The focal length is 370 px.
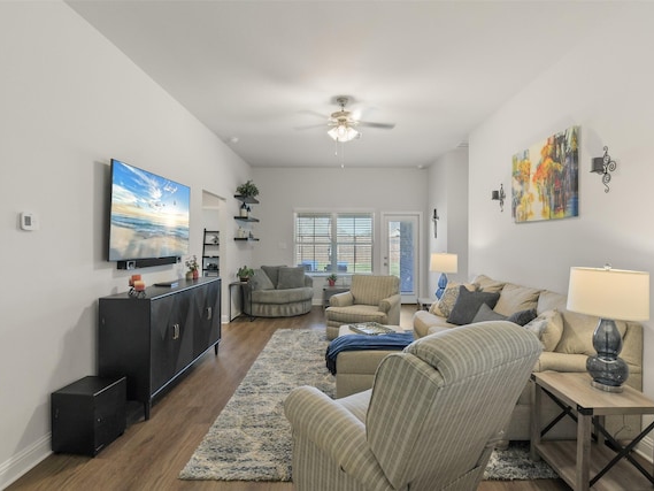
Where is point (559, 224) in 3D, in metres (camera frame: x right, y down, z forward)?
(1.99, -0.18, 3.11)

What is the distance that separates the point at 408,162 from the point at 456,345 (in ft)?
20.9

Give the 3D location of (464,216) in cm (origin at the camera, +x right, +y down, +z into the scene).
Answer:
(240, -50, 634)

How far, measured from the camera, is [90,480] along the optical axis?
2.10 metres

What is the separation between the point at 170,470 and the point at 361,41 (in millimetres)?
3165

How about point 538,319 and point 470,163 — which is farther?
point 470,163

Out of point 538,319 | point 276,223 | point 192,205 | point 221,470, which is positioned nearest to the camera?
point 221,470

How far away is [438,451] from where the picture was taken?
4.29ft

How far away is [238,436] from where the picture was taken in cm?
251

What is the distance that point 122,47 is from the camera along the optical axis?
9.79 ft

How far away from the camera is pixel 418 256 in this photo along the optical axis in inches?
304

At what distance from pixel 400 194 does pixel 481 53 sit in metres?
4.80

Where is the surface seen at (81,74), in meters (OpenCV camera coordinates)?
(-1.72, -1.20, 2.63)

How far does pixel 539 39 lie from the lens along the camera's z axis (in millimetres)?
2740

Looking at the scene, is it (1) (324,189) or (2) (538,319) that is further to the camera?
(1) (324,189)

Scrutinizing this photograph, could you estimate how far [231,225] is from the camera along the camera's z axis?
6210mm

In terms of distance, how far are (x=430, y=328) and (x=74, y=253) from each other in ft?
9.93

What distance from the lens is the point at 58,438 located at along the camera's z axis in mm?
2349

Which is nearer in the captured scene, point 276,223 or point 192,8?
point 192,8

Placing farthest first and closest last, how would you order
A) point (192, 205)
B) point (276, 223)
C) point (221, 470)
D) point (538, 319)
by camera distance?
point (276, 223)
point (192, 205)
point (538, 319)
point (221, 470)

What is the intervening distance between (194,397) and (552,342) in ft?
9.33

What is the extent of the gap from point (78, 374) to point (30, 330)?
1.81 feet

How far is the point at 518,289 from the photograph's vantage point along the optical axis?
3501 millimetres
